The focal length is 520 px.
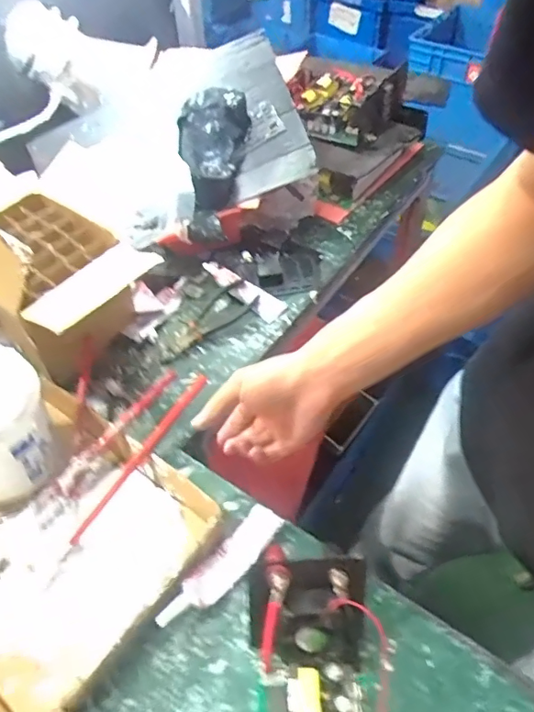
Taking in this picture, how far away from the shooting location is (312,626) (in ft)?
1.345

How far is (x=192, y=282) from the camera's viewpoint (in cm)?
74.1

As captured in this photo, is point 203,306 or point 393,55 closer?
point 203,306

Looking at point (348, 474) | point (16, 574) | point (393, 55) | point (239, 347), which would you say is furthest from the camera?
point (393, 55)

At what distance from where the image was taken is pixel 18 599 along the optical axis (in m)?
0.471

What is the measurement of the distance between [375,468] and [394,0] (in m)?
1.845

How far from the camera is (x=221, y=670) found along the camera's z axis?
0.442 meters

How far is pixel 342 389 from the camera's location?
0.442 metres

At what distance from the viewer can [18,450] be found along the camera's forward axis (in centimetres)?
50.2

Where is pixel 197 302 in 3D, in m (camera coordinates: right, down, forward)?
(-0.099, -0.077, 0.737)

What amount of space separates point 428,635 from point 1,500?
1.434 feet

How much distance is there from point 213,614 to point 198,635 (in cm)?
2.1

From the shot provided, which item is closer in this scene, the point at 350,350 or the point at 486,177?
the point at 350,350

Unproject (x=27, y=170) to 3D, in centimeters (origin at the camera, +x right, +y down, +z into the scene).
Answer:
(-44.7, -34.7, 96.7)

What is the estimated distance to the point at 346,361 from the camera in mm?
429

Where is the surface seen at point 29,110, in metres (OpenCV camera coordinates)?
(-0.489, -0.506, 1.066)

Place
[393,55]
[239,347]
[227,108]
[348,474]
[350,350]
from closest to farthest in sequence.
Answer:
1. [350,350]
2. [239,347]
3. [227,108]
4. [348,474]
5. [393,55]

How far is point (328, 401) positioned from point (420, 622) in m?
0.219

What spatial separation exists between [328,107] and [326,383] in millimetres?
637

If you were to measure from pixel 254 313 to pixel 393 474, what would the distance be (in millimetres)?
534

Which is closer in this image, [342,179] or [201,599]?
[201,599]

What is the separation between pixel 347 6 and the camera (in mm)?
2003

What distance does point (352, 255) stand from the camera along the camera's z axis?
798 millimetres
